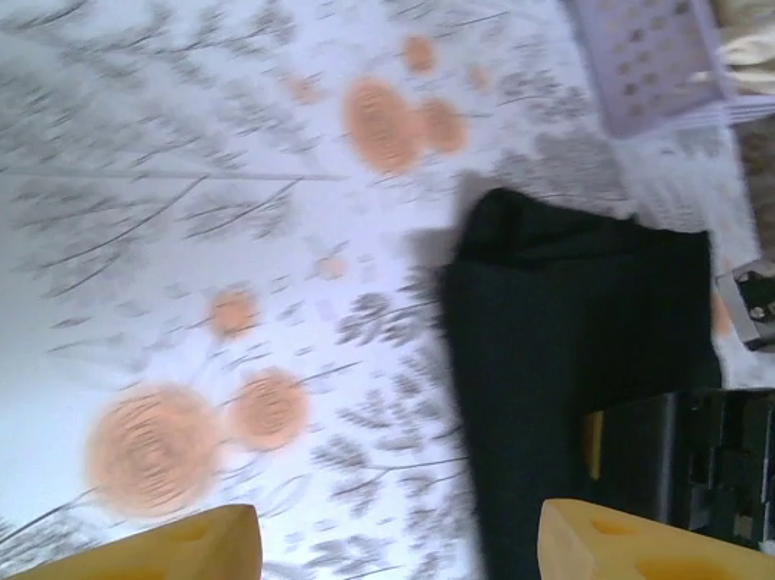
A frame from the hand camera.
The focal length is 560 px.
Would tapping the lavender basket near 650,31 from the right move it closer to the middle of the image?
Yes
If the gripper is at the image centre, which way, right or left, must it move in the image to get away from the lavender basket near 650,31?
Left
